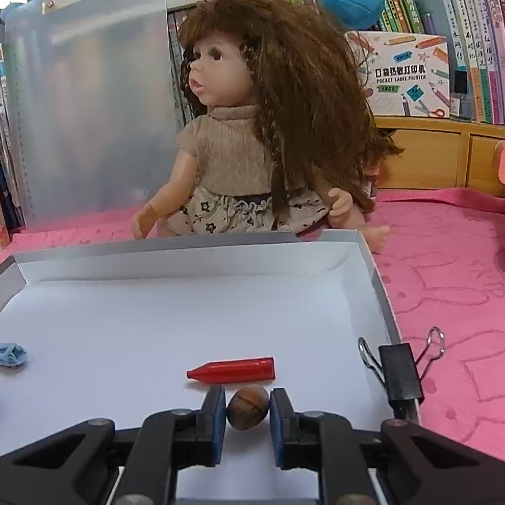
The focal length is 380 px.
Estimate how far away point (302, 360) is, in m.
0.209
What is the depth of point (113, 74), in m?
0.357
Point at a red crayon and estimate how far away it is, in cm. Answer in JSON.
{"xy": [238, 371], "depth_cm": 19.5}
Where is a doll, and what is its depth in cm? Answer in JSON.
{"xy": [280, 148], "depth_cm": 28.9}
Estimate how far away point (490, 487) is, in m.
0.053
